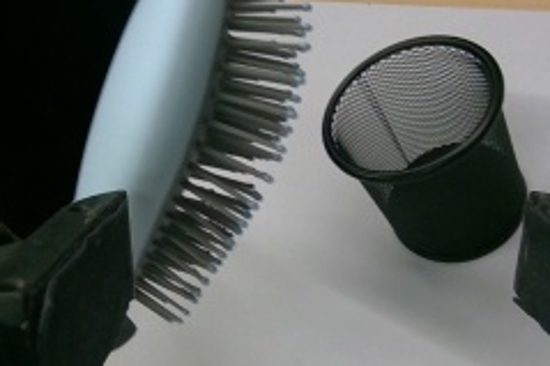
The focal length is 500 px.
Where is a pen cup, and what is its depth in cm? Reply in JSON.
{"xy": [415, 130], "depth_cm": 29.6}
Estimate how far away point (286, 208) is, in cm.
38.0
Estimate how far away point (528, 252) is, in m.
0.092
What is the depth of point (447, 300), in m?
0.282
